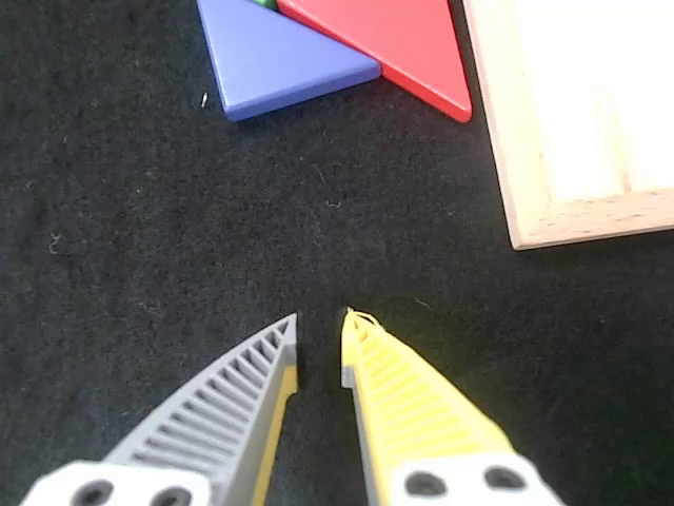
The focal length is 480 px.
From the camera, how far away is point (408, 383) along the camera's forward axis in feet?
0.338

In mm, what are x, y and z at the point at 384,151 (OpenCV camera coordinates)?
(18, -29, 144)

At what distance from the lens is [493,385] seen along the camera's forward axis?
5.27 inches

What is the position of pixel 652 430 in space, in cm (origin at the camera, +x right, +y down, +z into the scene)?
(8.8, 5.0, 12.9)

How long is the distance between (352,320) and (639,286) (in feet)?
0.263

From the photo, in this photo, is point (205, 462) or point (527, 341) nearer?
point (205, 462)

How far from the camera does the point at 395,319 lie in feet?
0.453

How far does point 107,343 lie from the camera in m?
0.145

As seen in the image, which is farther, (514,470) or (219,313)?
(219,313)

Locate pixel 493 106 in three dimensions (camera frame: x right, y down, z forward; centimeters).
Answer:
(4.8, -4.0, 13.8)

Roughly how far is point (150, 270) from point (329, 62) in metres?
0.082

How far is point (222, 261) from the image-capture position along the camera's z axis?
0.475ft

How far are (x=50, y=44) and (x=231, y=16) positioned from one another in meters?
0.067

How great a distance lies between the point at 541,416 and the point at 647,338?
3.6cm

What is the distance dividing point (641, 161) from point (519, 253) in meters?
0.041

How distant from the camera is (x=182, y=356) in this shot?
5.62 inches

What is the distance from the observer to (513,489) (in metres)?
0.072

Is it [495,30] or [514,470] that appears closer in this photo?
[514,470]

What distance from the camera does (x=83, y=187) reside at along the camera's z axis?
0.152 meters

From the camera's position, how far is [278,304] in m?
0.142

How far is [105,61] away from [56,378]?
10.2 centimetres
